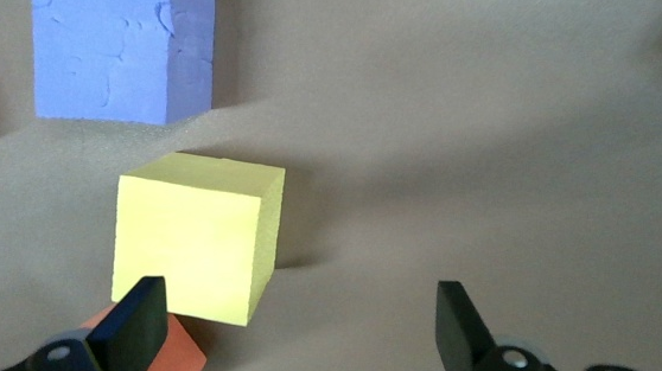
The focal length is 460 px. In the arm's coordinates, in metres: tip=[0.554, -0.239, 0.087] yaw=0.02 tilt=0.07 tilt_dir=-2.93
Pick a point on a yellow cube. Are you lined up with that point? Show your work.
Yellow cube: at (197, 237)
Spot straight below the gripper: (324, 224)
Error right in the picture ≈ -0.050 m
Error up in the picture ≈ 0.013 m, ignoring height (the point only appears below the landing spot because of the viewpoint)
Picture right, in the arm's axes = (cos(yaw), sin(yaw)) = (cos(0.02), sin(0.02)) = (1.000, 0.020)
Picture up, in the arm's axes = (-sin(yaw), cos(yaw)) = (-0.020, 1.000)
Move = error right × picture right + error up × picture up = -0.050 × (1.000, 0.020) + 0.013 × (-0.020, 1.000) = (-0.050, 0.012) m
New position = tip + move = (0.554, -0.239) + (-0.050, 0.012) = (0.504, -0.227) m
Distance to move = √((-0.050)² + 0.012²) = 0.051 m
Lined up (within 0.02 m)? 0.051 ≥ 0.02, so no
